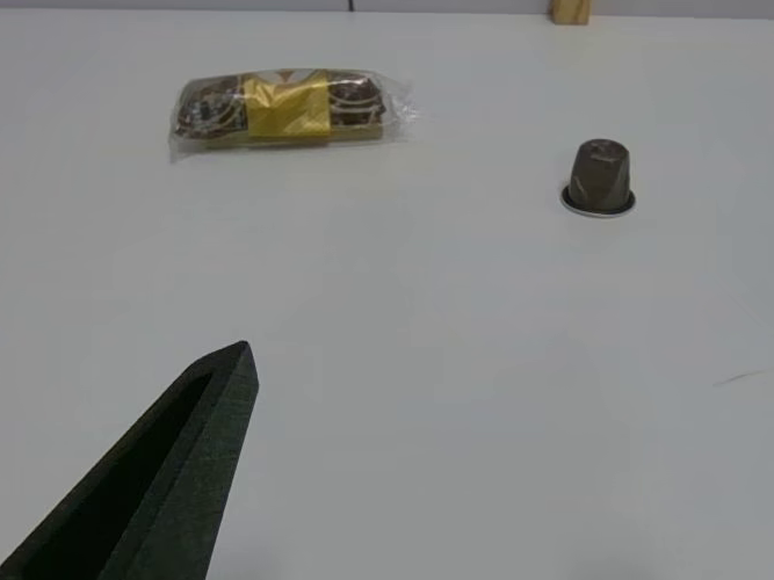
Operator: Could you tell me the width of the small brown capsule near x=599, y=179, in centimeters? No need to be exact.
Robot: About 3 cm
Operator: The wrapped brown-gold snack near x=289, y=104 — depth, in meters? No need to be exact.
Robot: About 0.38 m
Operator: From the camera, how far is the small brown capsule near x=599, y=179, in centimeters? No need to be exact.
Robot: About 34 cm
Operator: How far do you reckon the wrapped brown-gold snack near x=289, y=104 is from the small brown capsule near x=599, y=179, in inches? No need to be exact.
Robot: About 6 in
